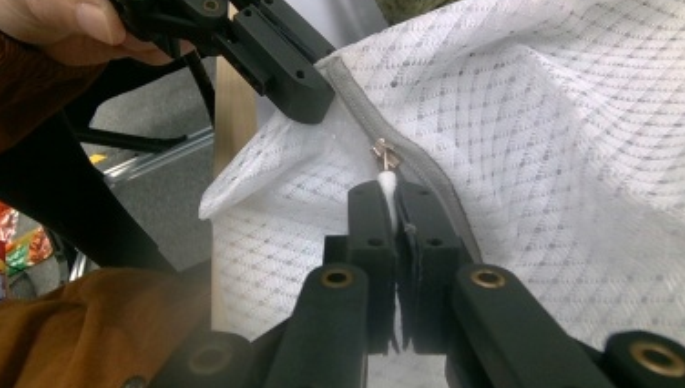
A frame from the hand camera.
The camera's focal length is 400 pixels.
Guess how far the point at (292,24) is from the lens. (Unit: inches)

5.4 in

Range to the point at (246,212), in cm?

16.9 cm

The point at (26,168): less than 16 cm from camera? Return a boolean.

false

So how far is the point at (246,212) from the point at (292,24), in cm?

7.7 cm

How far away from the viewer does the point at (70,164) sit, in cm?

34.8 cm

